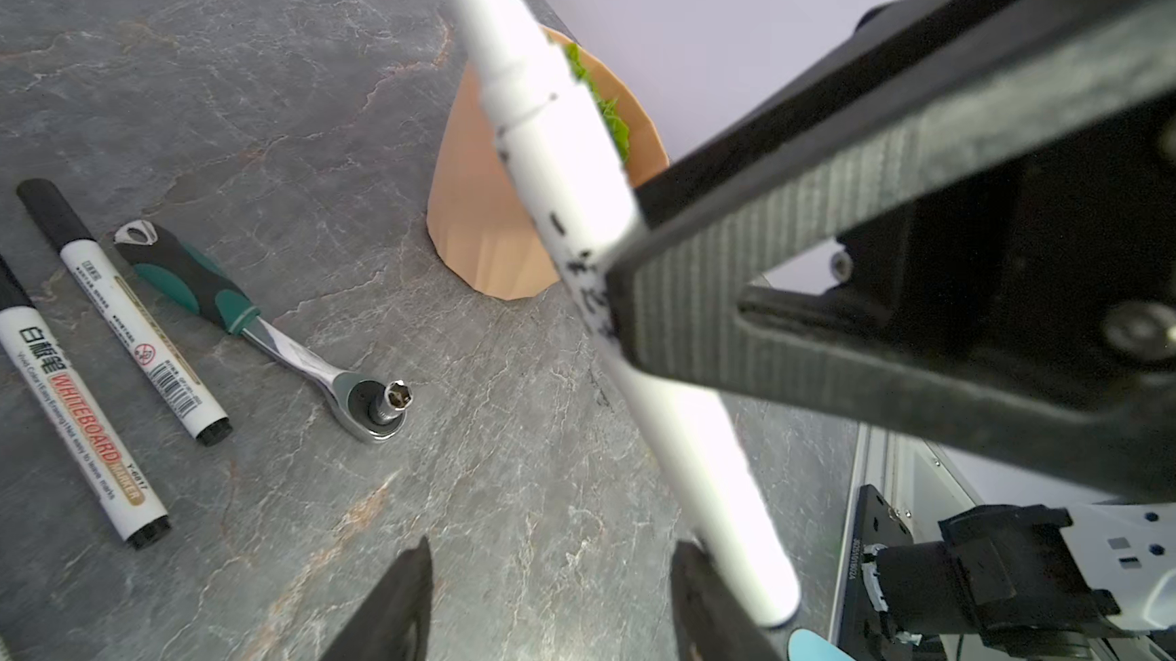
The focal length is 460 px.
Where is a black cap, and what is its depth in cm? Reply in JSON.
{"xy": [51, 211], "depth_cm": 20.3}
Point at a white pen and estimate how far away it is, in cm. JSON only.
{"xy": [571, 172], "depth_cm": 5.5}
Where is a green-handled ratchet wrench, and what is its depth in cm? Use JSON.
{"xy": [367, 403], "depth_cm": 23.3}
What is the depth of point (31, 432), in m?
0.177
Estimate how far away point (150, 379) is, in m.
0.204
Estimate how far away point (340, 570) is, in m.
0.209
